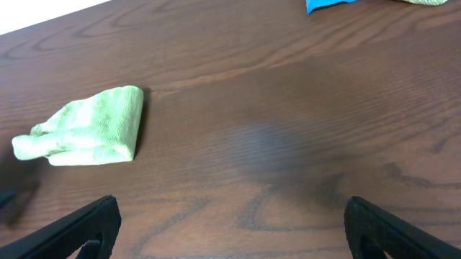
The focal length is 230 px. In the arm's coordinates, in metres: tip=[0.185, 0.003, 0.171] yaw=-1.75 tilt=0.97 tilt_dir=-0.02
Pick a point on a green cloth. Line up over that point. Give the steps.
Green cloth: at (87, 135)
Going straight down, the gripper lands at: (266, 244)
Gap right in the picture ~ -0.224 m
Gap up in the picture ~ 0.127 m
Picture right, in the arm's axes = (cos(yaw), sin(yaw)) = (cos(-1.75), sin(-1.75)) = (-0.178, -0.984)
Picture up, in the arm's axes = (-sin(yaw), cos(yaw)) = (0.984, -0.178)
Move = gap right * picture right + gap up * picture up = -0.224 * (-0.178, -0.984) + 0.127 * (0.984, -0.178) = (0.165, 0.198) m
New position = tip + move = (0.185, 0.003) + (0.165, 0.198) = (0.350, 0.201) m
Length of the move = sqrt(0.165**2 + 0.198**2) = 0.258 m
Lined up to begin with (within 0.02 m)? 0.258 >= 0.02, so no
